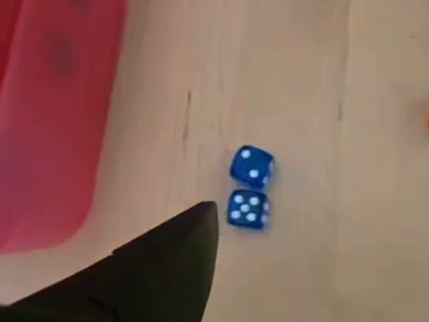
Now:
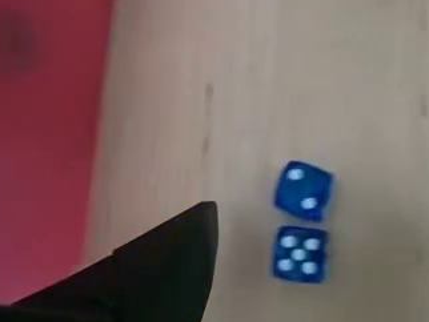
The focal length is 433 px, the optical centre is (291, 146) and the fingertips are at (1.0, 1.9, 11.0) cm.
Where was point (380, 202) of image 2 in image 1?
[306, 177]
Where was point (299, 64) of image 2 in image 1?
[254, 79]
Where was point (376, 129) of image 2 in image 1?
[306, 127]
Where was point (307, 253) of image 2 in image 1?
[250, 207]
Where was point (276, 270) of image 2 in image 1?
[229, 219]
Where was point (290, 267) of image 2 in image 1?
[239, 216]
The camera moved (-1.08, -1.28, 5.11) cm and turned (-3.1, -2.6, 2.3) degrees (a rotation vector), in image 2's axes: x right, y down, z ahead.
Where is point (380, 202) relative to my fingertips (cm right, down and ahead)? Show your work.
Match in image 1: (306, 177)
Lens distortion: small
With the camera's turn undone = (306, 177) rotated by (3.1, 2.6, -2.3) degrees = (326, 153)
Disparity in x = 326 - 380 = -54 px
Pixels from centre = 326 - 291 = 35 px
Depth = (focal length * move right - pixels from centre * move ahead) / disparity = (433 * (-1.08) - 35 * 5.11) / (-54) = (-467.64 - 178.85) / (-54) = -646.49 / (-54) = 12.0 cm
Right of the camera = (x - centre x) * depth / focal length = (380 - 291) * 12.0 / 433 = 2.5 cm
Down from the camera = (y - centre y) * depth / focal length = (202 - 146) * 12.0 / 433 = 1.6 cm
Offset = (right, down, depth) - fingertips = (2.5, 1.6, 12.0) - (1.0, 1.9, 11.0) = (1.5, -0.3, 1.0) cm
If I closed now, would that point be between the fingertips? maybe
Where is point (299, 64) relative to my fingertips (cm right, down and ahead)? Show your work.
Match in image 1: (254, 79)
Lens distortion: small
With the camera's turn undone = (254, 79) rotated by (3.1, 2.6, -2.3) degrees = (270, 56)
Disparity in x = 270 - 299 = -29 px
Pixels from centre = 270 - 291 = -21 px
Depth = (focal length * move right - pixels from centre * move ahead) / disparity = (433 * (-1.08) - (-21) * 5.11) / (-29) = (-467.64 - (-107.31)) / (-29) = -360.33 / (-29) = 12.4 cm
Right of the camera = (x - centre x) * depth / focal length = (299 - 291) * 12.4 / 433 = 0.2 cm
Down from the camera = (y - centre y) * depth / focal length = (64 - 146) * 12.4 / 433 = -2.3 cm
Offset = (right, down, depth) - fingertips = (0.2, -2.3, 12.4) - (1.0, 1.9, 11.0) = (-0.8, -4.2, 1.4) cm
If I closed now, would that point be between the fingertips? no
